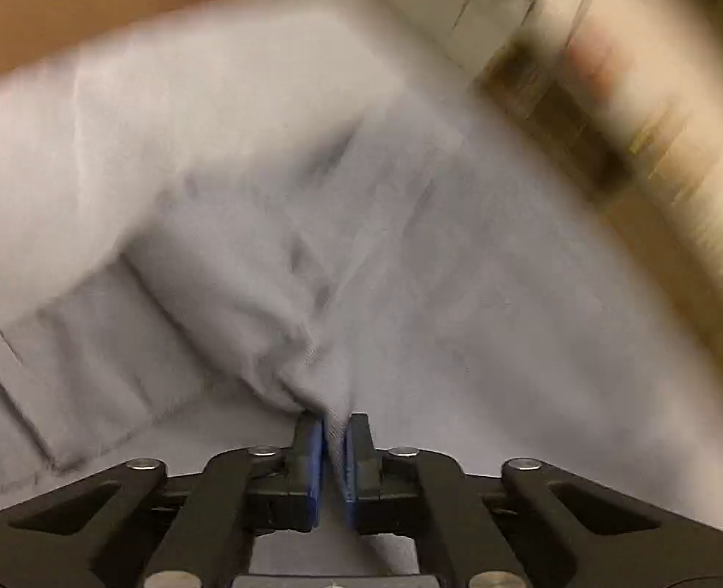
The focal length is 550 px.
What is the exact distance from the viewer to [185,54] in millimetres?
325

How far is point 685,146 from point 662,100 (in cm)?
18.0

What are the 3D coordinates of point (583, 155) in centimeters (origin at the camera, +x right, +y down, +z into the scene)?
(71.4, -44.1, 164.9)

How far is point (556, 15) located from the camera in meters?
1.58

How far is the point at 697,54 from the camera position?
147.2 centimetres

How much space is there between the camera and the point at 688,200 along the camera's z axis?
4.828ft

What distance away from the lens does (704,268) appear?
148.2 centimetres

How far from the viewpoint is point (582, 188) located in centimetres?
157.4

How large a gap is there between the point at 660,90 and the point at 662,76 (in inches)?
1.94

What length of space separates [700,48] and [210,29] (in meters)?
1.76

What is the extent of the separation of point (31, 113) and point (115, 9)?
1.10 m

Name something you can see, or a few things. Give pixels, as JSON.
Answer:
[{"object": "grey garment", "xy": [312, 245]}]

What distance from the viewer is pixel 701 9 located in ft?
4.53

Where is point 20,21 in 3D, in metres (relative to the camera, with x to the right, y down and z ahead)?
(-0.699, -0.573, 0.899)

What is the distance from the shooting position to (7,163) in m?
0.21
